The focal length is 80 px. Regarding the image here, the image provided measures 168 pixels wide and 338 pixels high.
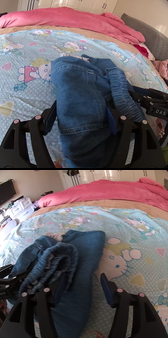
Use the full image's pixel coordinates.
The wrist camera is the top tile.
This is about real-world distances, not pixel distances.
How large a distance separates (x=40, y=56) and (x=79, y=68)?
138 millimetres

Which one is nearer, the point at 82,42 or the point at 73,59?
the point at 73,59

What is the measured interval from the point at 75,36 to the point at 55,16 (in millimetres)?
310

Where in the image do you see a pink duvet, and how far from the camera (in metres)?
(67,19), 0.429 metres

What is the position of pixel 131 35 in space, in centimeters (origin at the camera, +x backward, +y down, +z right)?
(-81.8, -66.3, 66.7)

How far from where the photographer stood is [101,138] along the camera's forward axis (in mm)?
73

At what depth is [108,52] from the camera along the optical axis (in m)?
0.326

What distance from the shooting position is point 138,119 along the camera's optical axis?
3.39 inches

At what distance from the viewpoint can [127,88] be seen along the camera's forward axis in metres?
0.119

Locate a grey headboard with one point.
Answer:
(158, 38)

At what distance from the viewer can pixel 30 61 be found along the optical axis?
162 mm

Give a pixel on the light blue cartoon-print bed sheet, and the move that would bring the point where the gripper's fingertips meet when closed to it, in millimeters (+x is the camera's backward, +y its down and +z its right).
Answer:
[15, 64], offset (-9, -79, -162)

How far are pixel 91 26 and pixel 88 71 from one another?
61.0cm

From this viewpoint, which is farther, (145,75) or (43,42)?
(145,75)

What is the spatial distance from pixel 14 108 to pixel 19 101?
18 millimetres

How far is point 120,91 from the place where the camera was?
11.3 cm

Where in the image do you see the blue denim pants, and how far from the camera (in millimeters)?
[80,100], 85 millimeters

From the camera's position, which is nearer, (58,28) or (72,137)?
(72,137)

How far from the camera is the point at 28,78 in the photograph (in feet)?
0.445

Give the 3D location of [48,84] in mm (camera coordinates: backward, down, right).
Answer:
(-145, 0, -70)

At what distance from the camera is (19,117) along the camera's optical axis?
0.085 m
